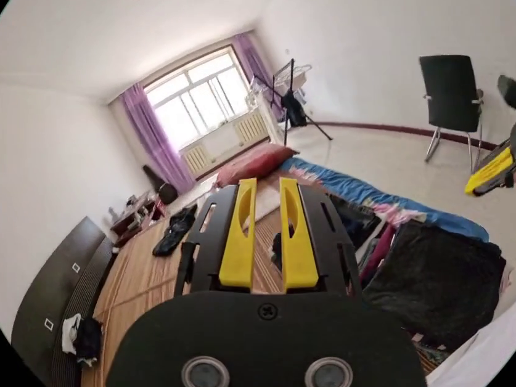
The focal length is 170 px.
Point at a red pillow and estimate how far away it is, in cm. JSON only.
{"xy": [262, 160], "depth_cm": 170.7}
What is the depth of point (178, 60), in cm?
384.9
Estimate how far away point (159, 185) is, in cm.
459.1
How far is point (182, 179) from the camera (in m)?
4.77
